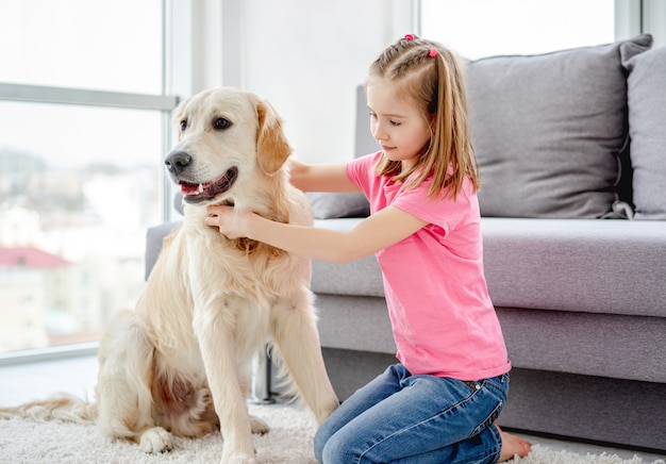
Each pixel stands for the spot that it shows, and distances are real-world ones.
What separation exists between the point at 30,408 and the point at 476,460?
1.33 m

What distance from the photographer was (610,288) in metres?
1.67

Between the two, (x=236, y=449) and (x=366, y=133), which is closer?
(x=236, y=449)

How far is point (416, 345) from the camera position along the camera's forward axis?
5.24 feet

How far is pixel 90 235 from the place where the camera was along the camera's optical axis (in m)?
3.66

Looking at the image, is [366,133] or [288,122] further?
[288,122]

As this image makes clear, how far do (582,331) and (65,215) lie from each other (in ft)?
8.88

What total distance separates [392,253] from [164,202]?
99.9 inches

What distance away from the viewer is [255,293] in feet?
5.46

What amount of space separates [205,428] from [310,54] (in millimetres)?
2319

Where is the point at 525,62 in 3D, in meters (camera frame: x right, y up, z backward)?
(0.73, 0.64, -2.63)

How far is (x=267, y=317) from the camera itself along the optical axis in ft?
5.64

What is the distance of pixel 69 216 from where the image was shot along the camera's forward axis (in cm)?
357

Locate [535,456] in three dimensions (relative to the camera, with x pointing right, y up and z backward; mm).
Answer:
(491, -542, -1688)

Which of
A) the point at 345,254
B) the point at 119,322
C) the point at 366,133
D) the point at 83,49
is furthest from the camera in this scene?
the point at 83,49

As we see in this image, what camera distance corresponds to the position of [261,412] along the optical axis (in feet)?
7.23

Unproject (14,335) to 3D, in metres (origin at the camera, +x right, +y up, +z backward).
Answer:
(-1.52, -0.50, -3.33)

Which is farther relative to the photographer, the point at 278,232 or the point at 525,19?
the point at 525,19

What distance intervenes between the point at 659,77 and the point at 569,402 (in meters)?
1.16

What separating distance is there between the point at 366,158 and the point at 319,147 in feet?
6.06

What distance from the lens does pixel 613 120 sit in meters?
2.46

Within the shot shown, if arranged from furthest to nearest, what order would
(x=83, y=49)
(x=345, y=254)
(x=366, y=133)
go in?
(x=83, y=49), (x=366, y=133), (x=345, y=254)

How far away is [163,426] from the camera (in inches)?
75.9
